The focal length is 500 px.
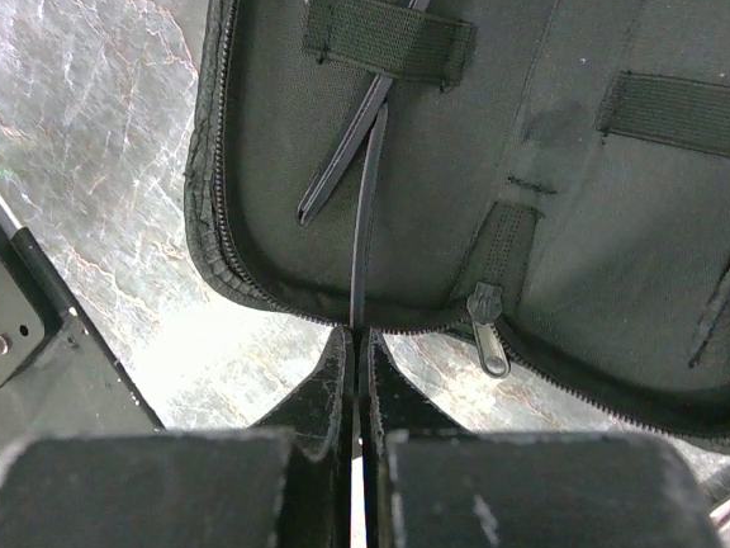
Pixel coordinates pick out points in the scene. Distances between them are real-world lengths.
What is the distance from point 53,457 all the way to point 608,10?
0.481 ft

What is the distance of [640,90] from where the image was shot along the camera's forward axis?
125 mm

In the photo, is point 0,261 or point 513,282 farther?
point 0,261

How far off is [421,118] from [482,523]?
12.5cm

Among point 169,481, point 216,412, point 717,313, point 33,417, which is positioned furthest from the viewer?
point 33,417

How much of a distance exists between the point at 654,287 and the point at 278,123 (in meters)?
0.115

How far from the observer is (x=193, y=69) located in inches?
7.49

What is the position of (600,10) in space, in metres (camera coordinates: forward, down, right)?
(0.125, -0.067, 0.060)

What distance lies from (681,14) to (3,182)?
11.11 inches

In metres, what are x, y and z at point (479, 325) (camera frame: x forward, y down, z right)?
(0.150, 0.016, 0.035)

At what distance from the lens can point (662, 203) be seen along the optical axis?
0.130 meters

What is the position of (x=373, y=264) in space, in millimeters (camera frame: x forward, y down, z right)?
(154, -3, 3)

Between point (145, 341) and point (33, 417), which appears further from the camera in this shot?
point (33, 417)

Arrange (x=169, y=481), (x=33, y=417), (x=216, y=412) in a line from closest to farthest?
(x=169, y=481) < (x=216, y=412) < (x=33, y=417)

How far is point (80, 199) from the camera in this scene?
0.225 meters

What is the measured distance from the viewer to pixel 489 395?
0.569 ft

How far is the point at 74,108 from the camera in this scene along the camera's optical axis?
21.6 cm

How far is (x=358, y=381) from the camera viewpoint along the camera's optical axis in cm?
10.6

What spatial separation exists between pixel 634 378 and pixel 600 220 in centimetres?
4.7

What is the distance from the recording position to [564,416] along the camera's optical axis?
0.544 ft

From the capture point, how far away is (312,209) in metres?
0.147

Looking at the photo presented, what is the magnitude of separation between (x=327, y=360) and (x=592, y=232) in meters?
0.081

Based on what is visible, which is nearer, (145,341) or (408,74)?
(408,74)
